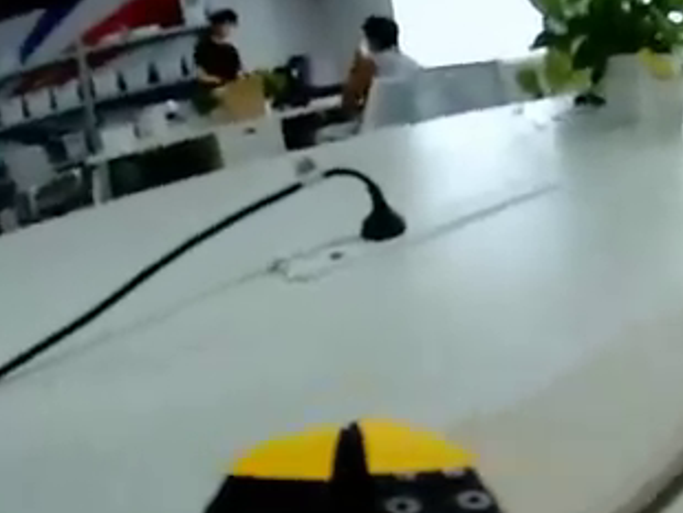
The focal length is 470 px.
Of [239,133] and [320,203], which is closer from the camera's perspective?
[320,203]

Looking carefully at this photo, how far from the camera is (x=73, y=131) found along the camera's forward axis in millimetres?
3907

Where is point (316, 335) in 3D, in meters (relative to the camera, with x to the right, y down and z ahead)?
(-0.014, 0.042, 0.244)

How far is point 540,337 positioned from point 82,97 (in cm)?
478.1

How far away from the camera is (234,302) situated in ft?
0.973

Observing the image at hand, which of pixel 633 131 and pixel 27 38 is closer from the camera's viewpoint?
pixel 633 131

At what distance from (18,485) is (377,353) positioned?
18.2cm

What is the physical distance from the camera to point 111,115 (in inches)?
159.26

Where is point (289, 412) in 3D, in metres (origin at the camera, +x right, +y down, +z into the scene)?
(-0.022, 0.066, 0.187)

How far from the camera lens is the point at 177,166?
3270 millimetres

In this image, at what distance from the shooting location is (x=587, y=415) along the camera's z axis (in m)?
0.146

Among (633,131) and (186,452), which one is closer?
(186,452)

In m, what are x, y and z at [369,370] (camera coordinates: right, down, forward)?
(0.012, 0.052, 0.206)

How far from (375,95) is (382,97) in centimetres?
3.8

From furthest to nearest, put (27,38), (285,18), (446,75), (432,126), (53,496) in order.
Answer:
1. (285,18)
2. (27,38)
3. (446,75)
4. (432,126)
5. (53,496)

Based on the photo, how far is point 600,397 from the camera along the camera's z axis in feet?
0.502

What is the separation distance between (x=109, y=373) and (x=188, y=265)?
6.40 inches

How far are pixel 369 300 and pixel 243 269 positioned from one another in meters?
0.123

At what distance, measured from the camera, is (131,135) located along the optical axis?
2.704 metres

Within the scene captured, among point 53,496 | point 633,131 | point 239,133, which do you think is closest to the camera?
point 53,496

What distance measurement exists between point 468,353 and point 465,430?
5.2 cm

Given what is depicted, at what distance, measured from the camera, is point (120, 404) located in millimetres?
203

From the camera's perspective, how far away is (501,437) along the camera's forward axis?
0.149 metres
